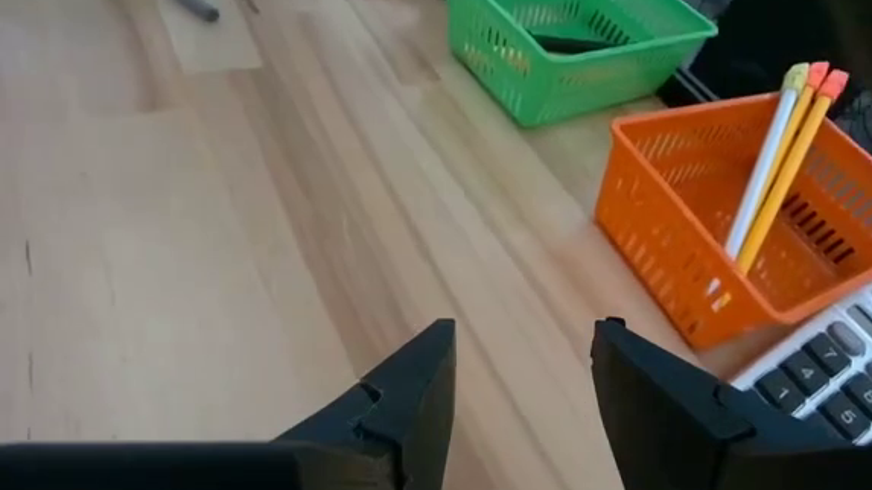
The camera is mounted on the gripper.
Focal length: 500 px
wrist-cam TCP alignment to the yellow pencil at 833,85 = 7.4 inches right, 1.8 inches up
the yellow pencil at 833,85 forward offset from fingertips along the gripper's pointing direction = 7.8 inches
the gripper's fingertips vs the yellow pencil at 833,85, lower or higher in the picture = lower
